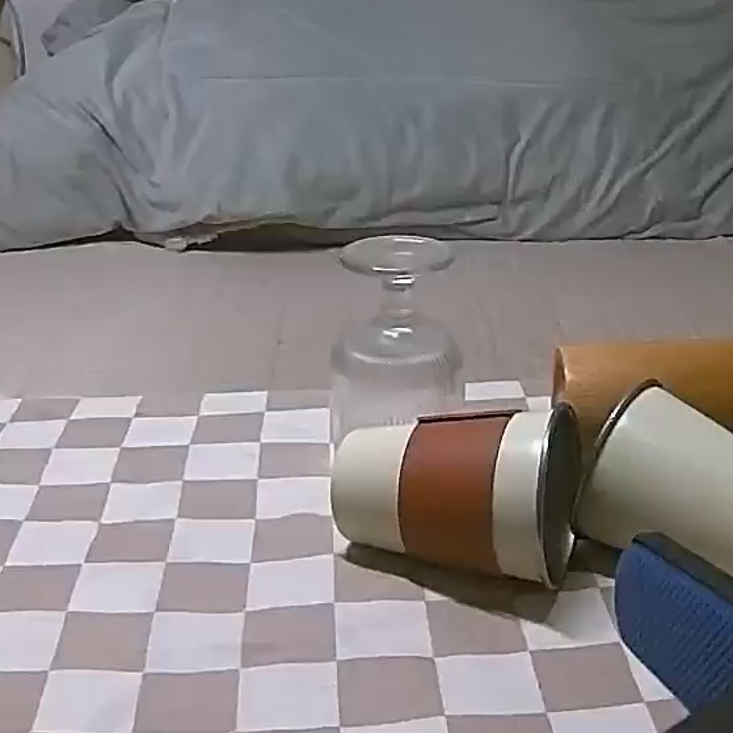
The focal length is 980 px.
Which horizontal direction in the frame leads the checkered cloth located at [181, 636] to the cream-and-brown cup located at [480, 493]? Answer in JSON. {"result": "right"}
For moving the cream-and-brown cup to the checkered cloth located at [181, 636], state the direction in the image: up or down. Answer in JSON. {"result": "down"}
Is the cream-and-brown cup narrow enough for fingers limited to a 6.2 in opening? Answer in JSON. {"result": true}
